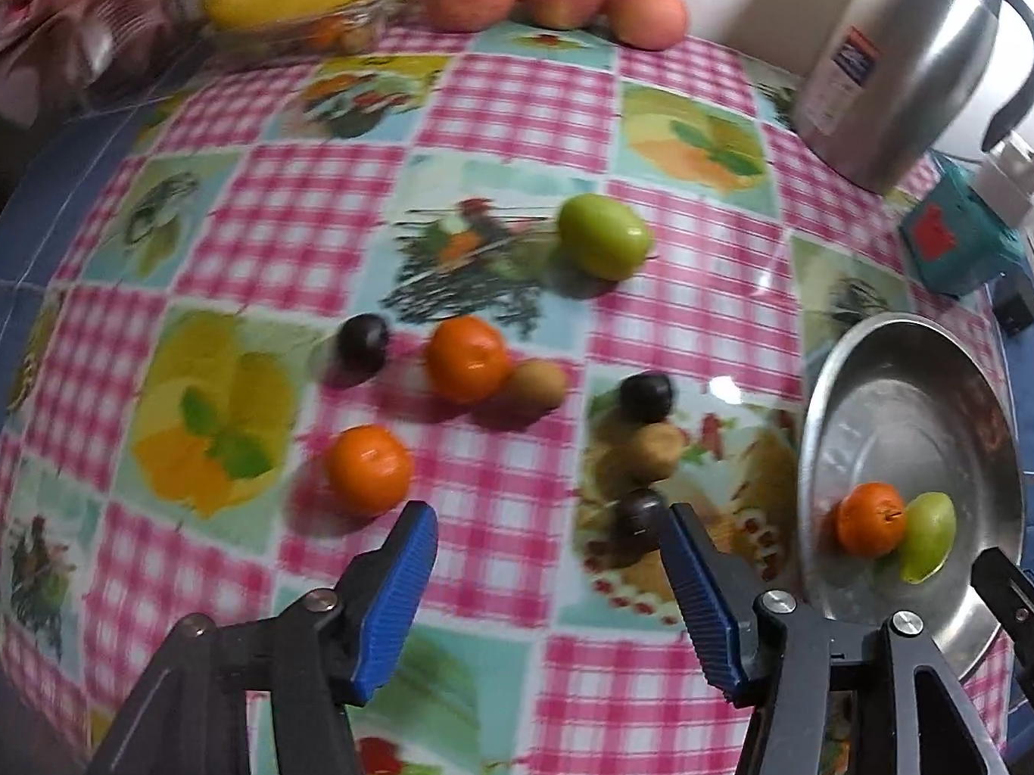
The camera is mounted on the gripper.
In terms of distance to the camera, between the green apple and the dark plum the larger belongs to the green apple.
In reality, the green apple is 0.048m wide.
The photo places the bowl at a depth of 0.219m.
